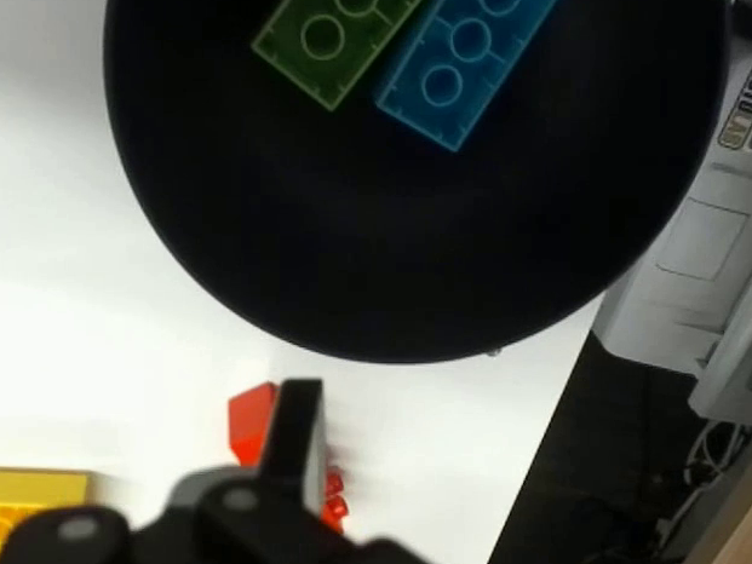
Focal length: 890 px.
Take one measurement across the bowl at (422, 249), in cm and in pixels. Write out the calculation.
Actual size ~ 16.8 cm
Edge pixels: (115, 143), (709, 143)
Apparent size = 709 - 115 = 594 px
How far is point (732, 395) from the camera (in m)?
1.093
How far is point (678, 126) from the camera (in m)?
0.269
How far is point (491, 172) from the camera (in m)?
0.316
